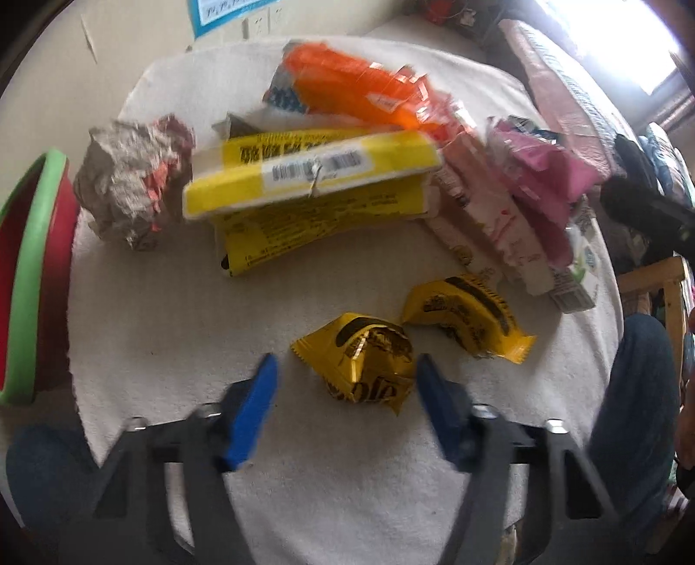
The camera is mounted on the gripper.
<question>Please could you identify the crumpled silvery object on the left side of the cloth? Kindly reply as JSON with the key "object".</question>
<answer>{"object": "crumpled silvery wrapper"}</answer>
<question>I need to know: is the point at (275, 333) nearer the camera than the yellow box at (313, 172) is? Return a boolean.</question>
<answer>False</answer>
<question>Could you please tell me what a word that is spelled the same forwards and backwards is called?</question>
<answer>A palindrome</answer>
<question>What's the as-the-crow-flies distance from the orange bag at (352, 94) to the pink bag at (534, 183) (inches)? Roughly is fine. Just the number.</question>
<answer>4</answer>
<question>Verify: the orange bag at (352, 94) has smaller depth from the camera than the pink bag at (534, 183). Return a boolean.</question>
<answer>False</answer>
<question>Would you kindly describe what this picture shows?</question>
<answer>Two gripper fingers reach over a light-coloured cloth scattered with crumpled wrappers and packaging in yellow, orange, pink and silver.</answer>
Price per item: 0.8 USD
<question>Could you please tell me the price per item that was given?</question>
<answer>The price per item is 0.8 USD.</answer>
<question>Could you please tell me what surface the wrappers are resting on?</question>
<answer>A table with a white cloth</answer>
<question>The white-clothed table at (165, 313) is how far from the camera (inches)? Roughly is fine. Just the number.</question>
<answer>5</answer>
